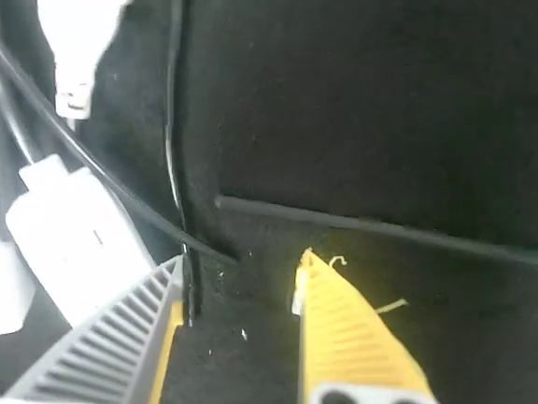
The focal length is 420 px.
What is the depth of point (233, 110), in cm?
13.9
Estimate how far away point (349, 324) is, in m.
0.100
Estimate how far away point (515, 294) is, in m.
0.163
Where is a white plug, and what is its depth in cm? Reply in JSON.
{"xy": [81, 42], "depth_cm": 12.6}
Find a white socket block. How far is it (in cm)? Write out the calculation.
Location: (81, 244)
Opposite edges: (28, 262), (115, 201)
Size in pixels = √((115 - 28)² + (262 - 201)²) = 106 px
True size ≈ 3.5 cm
Depth = focal length · true size / size in pixels = 420 · 3.5 / 106 = 13.9 cm
